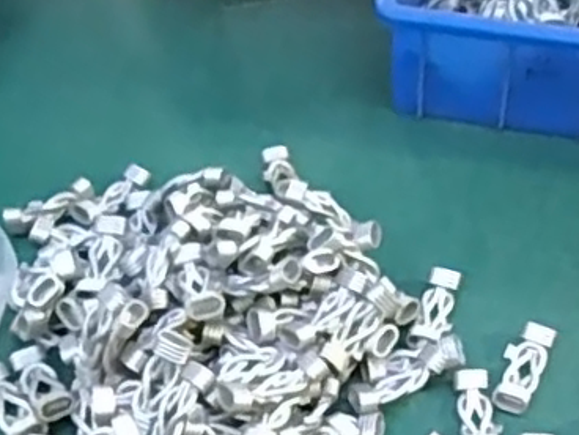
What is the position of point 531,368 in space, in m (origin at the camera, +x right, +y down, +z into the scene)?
(0.106, 0.066, 0.380)

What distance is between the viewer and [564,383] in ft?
1.238

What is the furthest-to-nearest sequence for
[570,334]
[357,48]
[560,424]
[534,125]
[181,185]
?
[357,48], [534,125], [181,185], [570,334], [560,424]

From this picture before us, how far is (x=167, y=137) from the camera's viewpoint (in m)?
0.517

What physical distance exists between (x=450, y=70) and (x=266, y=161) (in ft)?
0.365

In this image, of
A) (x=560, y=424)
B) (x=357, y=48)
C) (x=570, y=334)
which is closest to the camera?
(x=560, y=424)

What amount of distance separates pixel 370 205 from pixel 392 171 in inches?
1.28

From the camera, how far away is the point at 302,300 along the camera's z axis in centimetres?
39.1

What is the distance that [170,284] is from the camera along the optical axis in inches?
15.06

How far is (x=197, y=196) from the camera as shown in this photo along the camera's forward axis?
1.426 ft

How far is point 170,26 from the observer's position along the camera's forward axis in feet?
1.949

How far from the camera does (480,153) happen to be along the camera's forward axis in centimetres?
49.3

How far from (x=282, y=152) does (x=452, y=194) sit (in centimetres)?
9.5

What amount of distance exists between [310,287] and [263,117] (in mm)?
164

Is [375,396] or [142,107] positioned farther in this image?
[142,107]

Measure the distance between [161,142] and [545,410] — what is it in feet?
0.864

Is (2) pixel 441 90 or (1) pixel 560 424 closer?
(1) pixel 560 424

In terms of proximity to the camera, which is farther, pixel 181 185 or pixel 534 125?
pixel 534 125

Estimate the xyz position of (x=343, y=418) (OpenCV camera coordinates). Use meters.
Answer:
(0.022, 0.082, 0.360)

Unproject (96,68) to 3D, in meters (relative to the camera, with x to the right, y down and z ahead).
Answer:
(-0.116, -0.090, 0.566)

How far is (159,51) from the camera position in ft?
1.887

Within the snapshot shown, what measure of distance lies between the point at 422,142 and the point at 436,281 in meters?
0.112

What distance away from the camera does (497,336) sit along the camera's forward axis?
39.5cm
